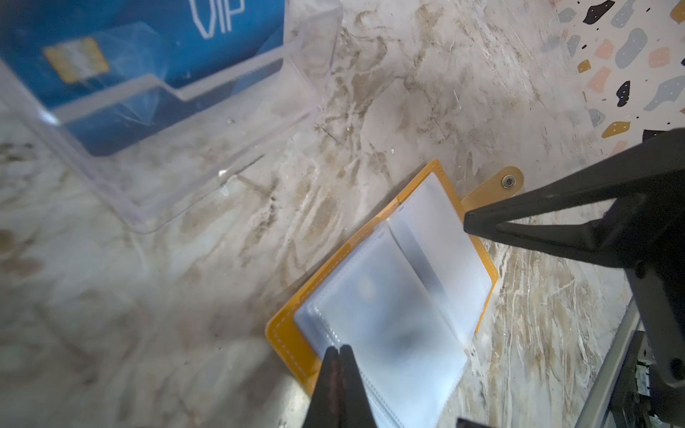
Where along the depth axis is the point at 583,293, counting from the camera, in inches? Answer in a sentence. Along the camera's viewing axis, the point at 583,293 is 12 in out.
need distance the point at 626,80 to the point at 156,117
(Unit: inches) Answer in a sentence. Measured in 3D, the distance from the point at 626,80 to the point at 156,117 is 31 in.
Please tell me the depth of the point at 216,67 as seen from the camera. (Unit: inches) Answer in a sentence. The picture puts the point at 216,67 at a depth of 4 in.
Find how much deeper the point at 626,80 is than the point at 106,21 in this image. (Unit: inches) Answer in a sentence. With the point at 106,21 set to zero depth, the point at 626,80 sits at 17 in.
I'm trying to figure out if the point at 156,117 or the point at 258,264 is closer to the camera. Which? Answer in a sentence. Between the point at 156,117 and the point at 258,264, the one closer to the camera is the point at 156,117.
